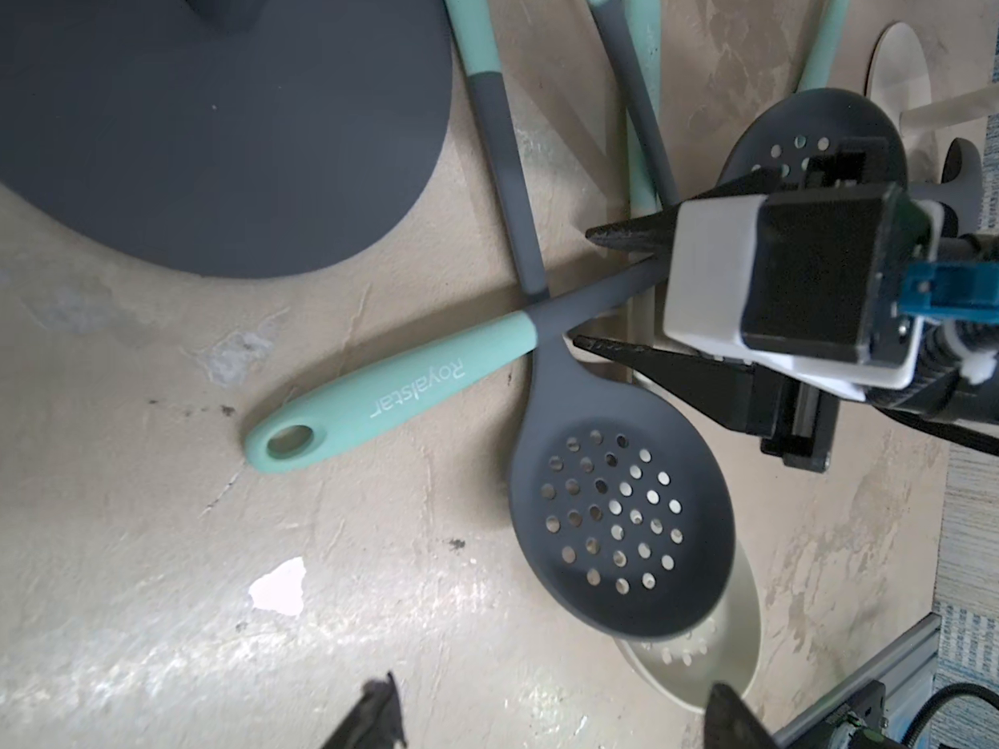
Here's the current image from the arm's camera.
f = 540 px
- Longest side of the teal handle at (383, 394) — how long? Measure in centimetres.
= 10.1
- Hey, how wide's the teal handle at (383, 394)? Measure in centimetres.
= 1.9
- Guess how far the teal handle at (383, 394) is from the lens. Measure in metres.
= 0.169
